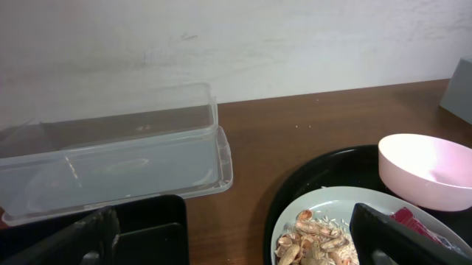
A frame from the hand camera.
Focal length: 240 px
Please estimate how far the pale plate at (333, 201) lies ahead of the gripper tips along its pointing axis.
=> The along-axis distance from the fingertips to the pale plate at (333, 201) works out to 0.161 m.
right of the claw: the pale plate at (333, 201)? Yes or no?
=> Yes.
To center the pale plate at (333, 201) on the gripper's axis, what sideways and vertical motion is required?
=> The alignment correction needed for the pale plate at (333, 201) in the gripper frame is 0.122 m to the right and 0.137 m down.
